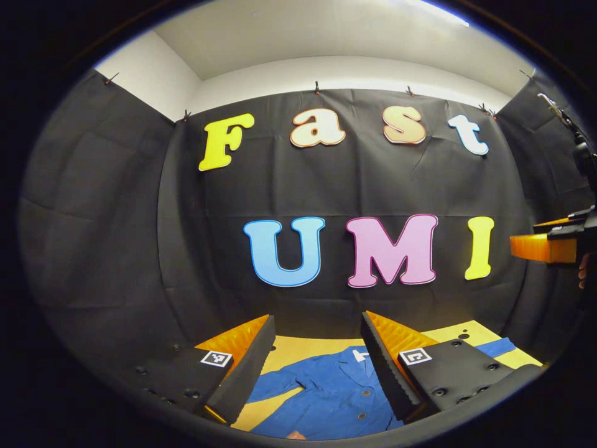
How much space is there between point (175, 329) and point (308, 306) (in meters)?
0.713

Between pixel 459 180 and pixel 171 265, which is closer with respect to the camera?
pixel 459 180

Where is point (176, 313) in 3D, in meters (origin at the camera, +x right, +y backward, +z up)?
(-0.637, -0.779, -0.505)

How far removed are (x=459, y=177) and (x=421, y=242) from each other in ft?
1.241

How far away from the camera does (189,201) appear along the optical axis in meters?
0.926

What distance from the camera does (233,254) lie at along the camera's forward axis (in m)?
0.865

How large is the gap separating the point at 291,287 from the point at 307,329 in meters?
0.240

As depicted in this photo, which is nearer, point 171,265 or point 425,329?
point 425,329

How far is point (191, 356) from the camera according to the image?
2.48 inches

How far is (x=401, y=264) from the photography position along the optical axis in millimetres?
645

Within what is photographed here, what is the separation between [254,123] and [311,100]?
313 millimetres

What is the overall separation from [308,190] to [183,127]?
97.5cm

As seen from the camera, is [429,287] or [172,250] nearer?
[429,287]

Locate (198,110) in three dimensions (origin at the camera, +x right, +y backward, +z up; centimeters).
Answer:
(-69.4, -100.3, 85.9)

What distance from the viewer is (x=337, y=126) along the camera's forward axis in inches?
29.60

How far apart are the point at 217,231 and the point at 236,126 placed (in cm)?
61.9

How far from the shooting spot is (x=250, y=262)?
842mm

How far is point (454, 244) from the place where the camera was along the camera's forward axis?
605 mm

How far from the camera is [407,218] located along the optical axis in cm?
65.2

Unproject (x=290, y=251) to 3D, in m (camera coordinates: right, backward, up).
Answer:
(-0.034, -0.786, -0.125)

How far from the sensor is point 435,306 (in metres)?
0.613
